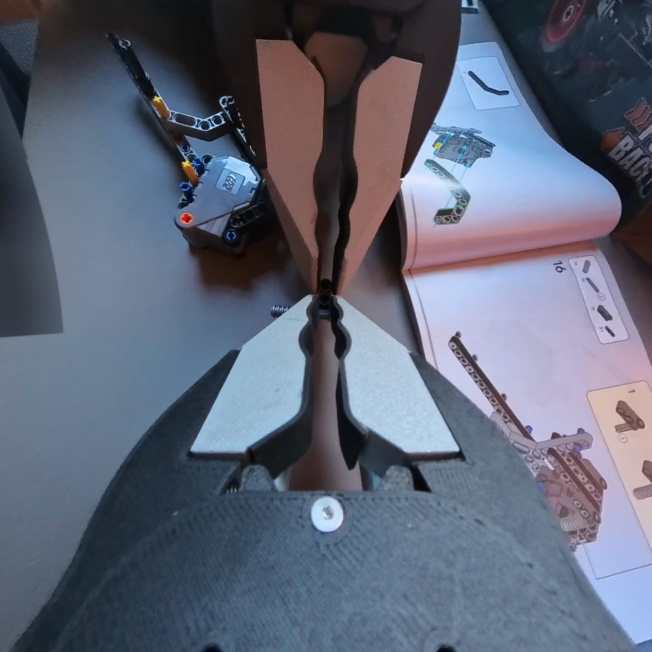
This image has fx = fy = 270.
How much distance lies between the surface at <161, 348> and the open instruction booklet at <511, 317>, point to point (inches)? 8.1 inches
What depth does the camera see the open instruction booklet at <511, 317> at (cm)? 16.2 centimetres
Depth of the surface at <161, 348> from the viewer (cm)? 15.8 centimetres
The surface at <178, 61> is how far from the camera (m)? 0.213 metres
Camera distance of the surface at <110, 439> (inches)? 5.7 inches
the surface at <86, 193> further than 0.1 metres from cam yes
